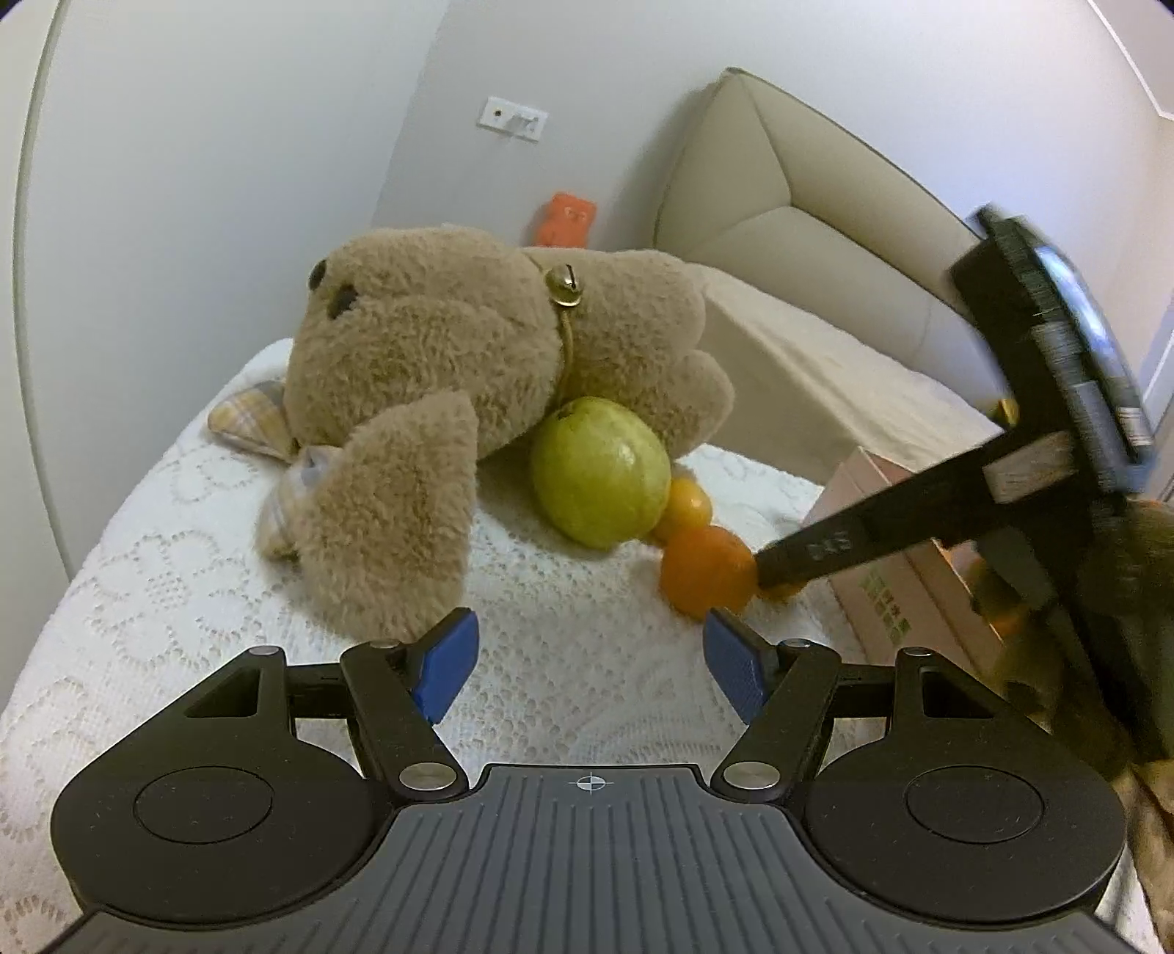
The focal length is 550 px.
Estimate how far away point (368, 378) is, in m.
0.177
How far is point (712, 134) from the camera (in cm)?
115.7
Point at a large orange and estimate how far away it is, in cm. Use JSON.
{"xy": [706, 568], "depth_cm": 21.9}
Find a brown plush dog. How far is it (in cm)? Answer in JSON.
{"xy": [434, 343], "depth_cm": 18.0}
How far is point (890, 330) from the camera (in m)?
1.465
